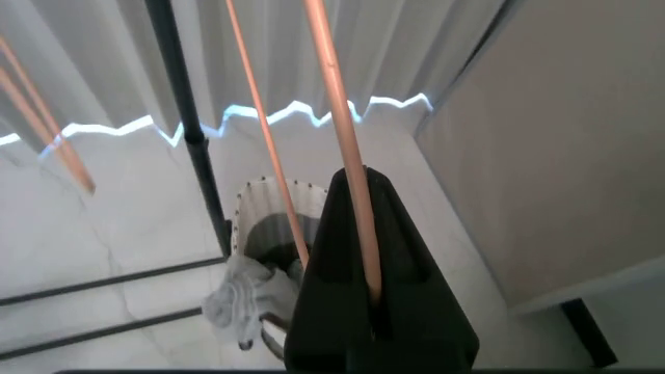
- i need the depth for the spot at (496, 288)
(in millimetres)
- The depth is 1220 millimetres.
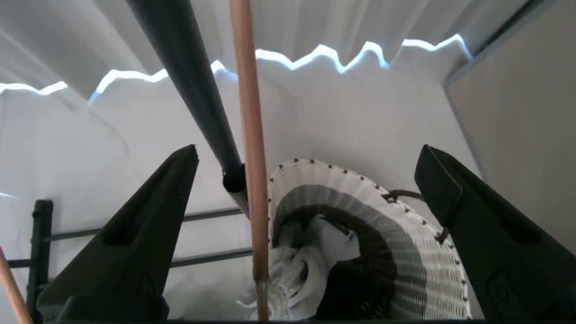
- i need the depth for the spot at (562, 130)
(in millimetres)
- The depth is 837 millimetres.
